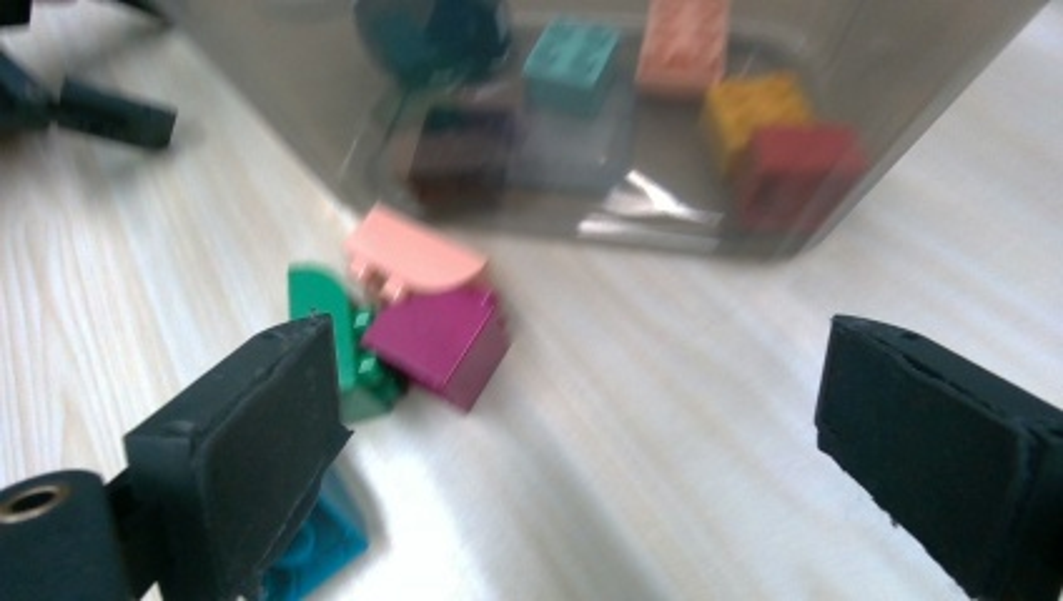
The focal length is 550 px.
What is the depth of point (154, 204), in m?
0.243
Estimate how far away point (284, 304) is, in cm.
21.1
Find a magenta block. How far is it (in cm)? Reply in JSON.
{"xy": [437, 336], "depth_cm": 16.3}
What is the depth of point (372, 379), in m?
0.165
